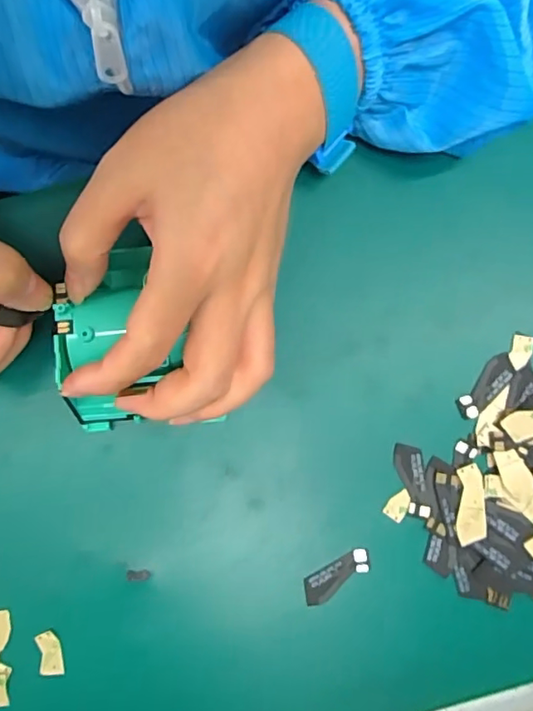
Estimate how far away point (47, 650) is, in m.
0.26
